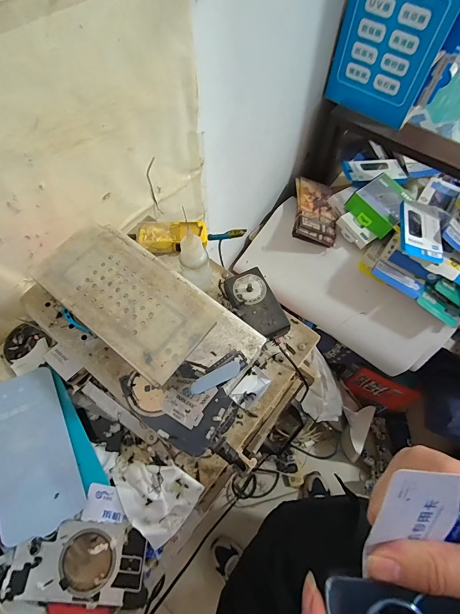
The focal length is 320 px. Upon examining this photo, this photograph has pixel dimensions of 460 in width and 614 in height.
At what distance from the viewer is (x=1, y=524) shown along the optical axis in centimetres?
31.4

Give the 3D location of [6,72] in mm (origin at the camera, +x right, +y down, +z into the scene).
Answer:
(-216, -226, 313)

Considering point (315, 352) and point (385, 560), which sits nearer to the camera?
point (385, 560)

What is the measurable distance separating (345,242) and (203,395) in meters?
0.75

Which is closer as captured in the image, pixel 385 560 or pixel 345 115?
pixel 385 560

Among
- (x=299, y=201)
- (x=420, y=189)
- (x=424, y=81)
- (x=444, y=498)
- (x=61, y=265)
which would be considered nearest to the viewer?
(x=444, y=498)

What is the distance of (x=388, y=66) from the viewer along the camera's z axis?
713mm

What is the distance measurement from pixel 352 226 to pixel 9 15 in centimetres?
80.5

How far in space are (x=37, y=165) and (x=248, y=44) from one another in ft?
1.45

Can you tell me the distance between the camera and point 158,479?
1.116ft

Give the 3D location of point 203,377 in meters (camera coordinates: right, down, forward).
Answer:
(-0.025, 0.067, 0.309)

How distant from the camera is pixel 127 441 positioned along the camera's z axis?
1.202 feet

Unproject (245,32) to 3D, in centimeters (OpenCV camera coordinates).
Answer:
(2.6, -46.9, 55.5)

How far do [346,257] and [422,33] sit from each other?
1.617ft

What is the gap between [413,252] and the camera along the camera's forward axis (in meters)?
0.76

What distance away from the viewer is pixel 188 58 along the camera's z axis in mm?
458

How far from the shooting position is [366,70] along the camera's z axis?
745 mm

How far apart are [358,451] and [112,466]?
1071mm

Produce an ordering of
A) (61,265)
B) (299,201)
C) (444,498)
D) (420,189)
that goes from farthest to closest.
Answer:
1. (420,189)
2. (299,201)
3. (61,265)
4. (444,498)

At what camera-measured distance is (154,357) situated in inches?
10.55

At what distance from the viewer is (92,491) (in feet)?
1.09

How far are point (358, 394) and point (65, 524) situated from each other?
1.19m

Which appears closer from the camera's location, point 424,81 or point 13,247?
point 13,247
